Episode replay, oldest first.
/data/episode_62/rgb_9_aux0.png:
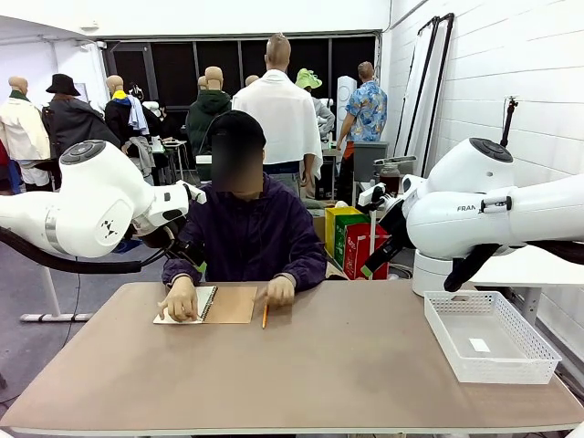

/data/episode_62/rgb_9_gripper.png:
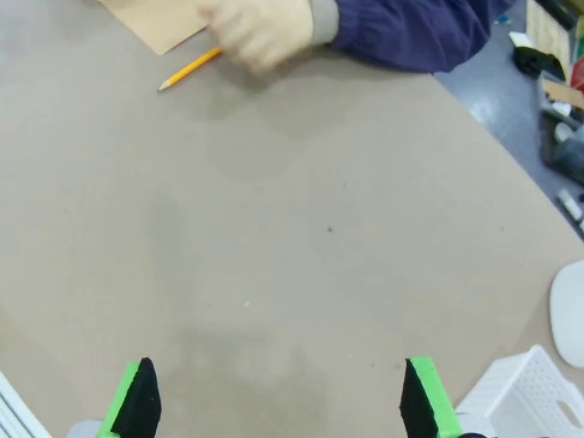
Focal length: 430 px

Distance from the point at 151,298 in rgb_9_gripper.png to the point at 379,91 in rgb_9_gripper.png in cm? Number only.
34.8
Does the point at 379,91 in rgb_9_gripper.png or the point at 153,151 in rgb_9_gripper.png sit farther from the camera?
point at 379,91 in rgb_9_gripper.png
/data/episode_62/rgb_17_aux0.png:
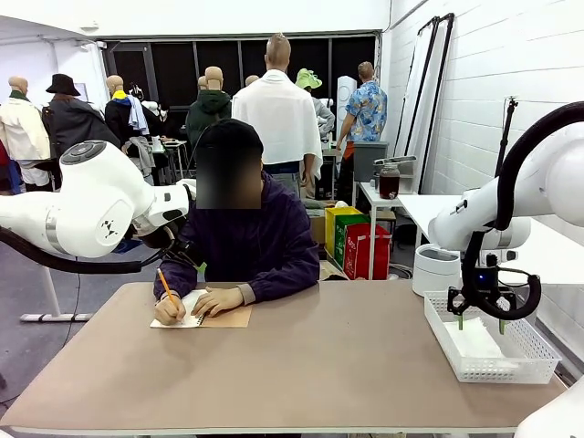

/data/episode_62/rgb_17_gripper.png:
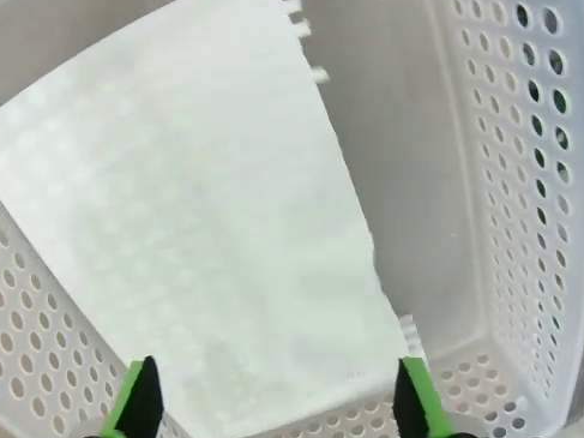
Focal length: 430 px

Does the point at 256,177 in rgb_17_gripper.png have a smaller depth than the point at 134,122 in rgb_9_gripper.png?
yep
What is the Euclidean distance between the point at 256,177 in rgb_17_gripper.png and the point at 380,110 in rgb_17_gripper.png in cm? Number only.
5.5
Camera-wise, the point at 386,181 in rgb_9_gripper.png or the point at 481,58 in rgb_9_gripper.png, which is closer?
point at 386,181 in rgb_9_gripper.png
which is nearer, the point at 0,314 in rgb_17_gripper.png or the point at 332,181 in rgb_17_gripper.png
point at 0,314 in rgb_17_gripper.png
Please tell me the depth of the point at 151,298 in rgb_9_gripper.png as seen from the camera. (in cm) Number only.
38.9
